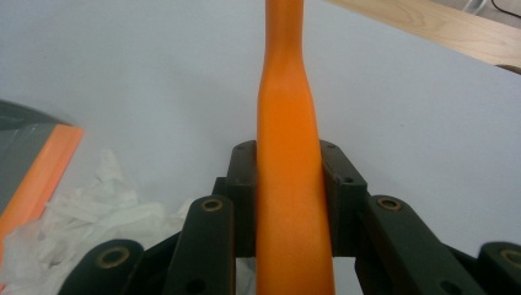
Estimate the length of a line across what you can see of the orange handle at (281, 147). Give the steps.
Real size ≈ 2.1 cm
Edge pixels: (258, 148), (319, 146)
Size in pixels = sqrt((319 - 258)^2 + (148 - 146)^2) = 61 px
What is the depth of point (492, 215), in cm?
15.0
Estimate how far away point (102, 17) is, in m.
0.258
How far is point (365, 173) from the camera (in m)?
0.166
